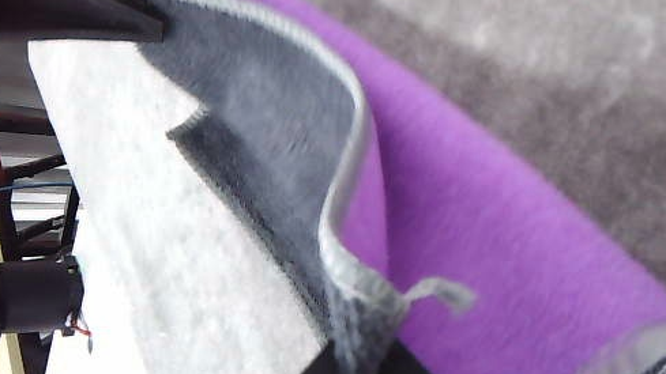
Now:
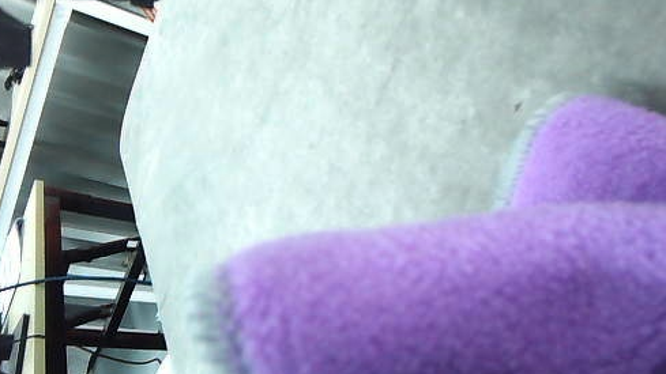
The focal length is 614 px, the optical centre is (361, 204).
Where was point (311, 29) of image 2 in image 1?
out of view
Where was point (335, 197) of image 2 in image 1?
hidden
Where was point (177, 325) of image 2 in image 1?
[86, 185]
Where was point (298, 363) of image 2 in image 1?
moved
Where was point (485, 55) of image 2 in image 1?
out of view
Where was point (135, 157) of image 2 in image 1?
[41, 66]
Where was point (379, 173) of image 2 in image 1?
hidden
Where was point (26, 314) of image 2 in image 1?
out of view
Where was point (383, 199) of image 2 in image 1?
hidden
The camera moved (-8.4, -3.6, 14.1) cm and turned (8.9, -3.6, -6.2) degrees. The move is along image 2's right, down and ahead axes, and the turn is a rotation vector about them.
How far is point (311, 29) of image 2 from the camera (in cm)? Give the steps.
Match in image 1: out of view, so can't triangulate
Depth ≈ 32.7 cm
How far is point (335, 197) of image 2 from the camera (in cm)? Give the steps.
Match in image 1: hidden, so can't triangulate
Depth ≈ 27.2 cm
